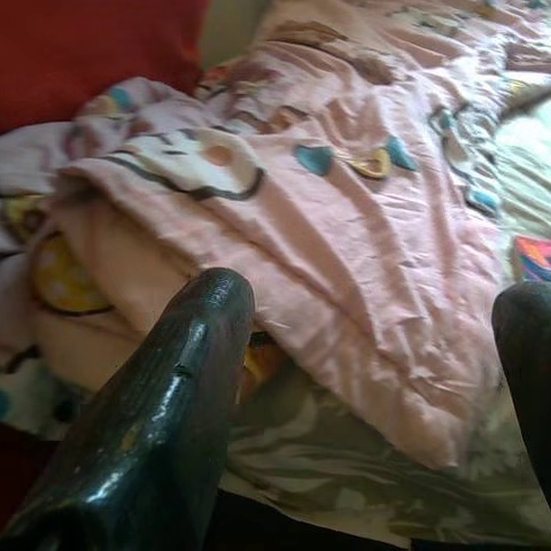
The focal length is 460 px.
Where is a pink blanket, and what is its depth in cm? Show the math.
Pixel: (326, 171)
Endpoints: (68, 140), (497, 239)
Span in the image = √((497 − 68)² + (239 − 140)²) = 440 px
Physical span ≈ 44.3 cm
Depth = focal length × physical span / span in the image = 460 × 44.3 / 440 = 46.3 cm
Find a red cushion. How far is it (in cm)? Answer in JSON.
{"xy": [17, 91], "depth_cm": 42.3}
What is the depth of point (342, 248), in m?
0.401
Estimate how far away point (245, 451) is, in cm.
41.8
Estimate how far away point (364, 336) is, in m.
0.370
